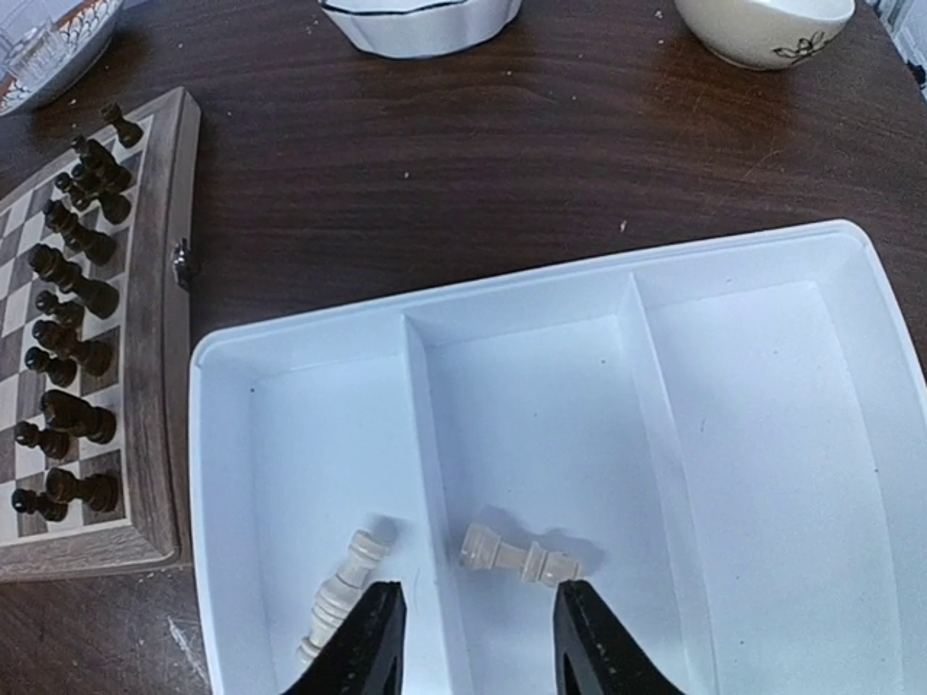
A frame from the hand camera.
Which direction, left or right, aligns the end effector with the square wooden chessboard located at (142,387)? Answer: left
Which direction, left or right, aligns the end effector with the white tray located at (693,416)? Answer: right
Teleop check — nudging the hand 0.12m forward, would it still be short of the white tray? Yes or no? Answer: no
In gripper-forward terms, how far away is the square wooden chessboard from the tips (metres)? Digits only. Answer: 0.096
